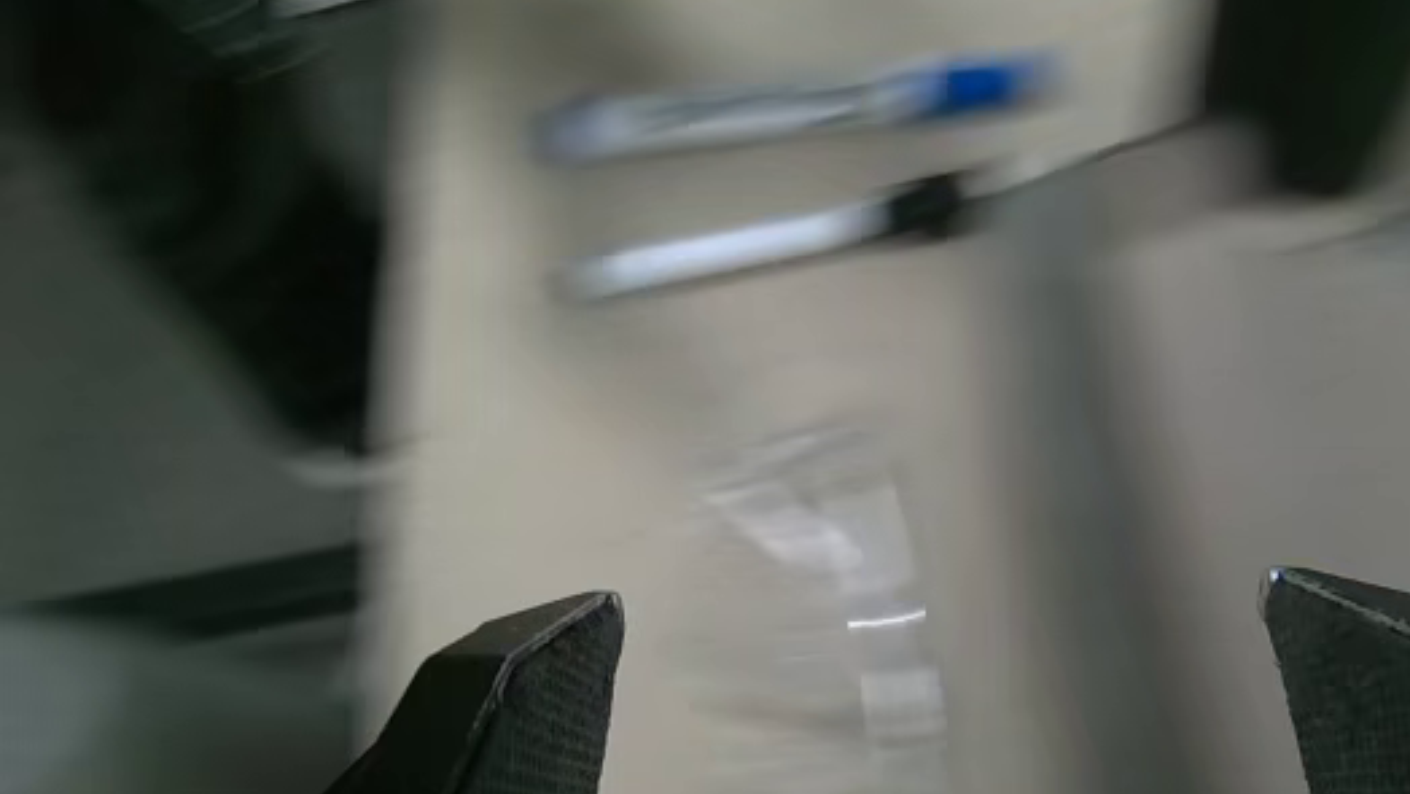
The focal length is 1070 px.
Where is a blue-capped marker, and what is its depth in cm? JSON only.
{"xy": [596, 127], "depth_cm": 27.7}
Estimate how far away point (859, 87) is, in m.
0.275
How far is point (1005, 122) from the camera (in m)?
0.274
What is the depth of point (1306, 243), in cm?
23.6
